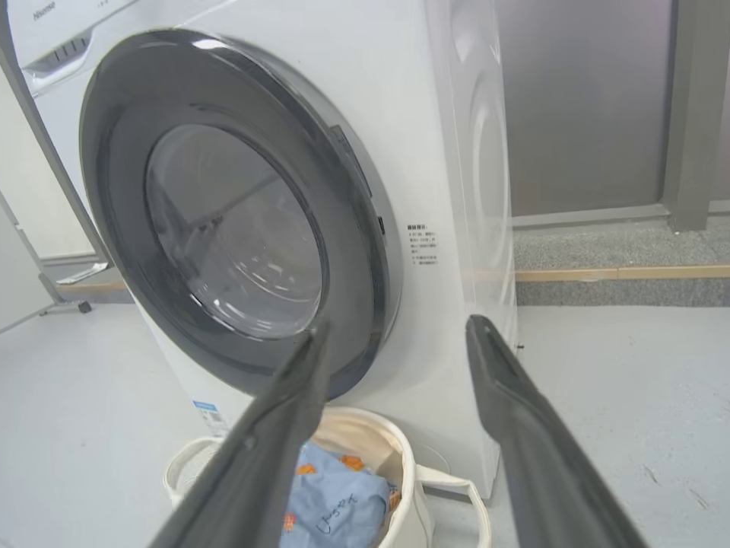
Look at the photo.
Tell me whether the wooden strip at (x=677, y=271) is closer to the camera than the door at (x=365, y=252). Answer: nope
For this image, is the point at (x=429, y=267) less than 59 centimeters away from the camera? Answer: yep
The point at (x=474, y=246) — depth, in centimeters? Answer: 46.0 centimeters
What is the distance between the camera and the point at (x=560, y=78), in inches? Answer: 41.4 inches
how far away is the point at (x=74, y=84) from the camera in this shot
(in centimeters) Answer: 54.1 centimeters
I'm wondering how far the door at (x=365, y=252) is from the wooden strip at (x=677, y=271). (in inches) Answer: 36.7 inches
